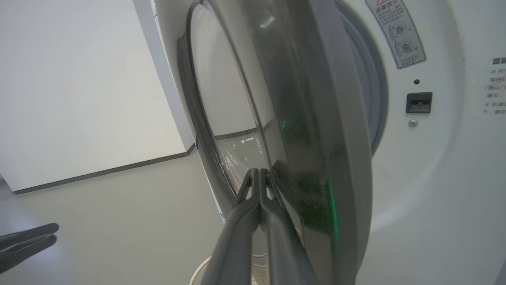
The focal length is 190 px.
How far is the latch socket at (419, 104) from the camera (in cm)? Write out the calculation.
Real span ≈ 2.0 cm
Endpoints: (419, 92), (419, 113)
Span in pixels = 113 − 92 = 21 px
Depth = focal length × real span ÷ span in pixels = 190 × 2.0 ÷ 21 = 18.1 cm
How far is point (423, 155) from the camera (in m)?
0.20
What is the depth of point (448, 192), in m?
0.18
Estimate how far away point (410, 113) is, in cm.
19.4
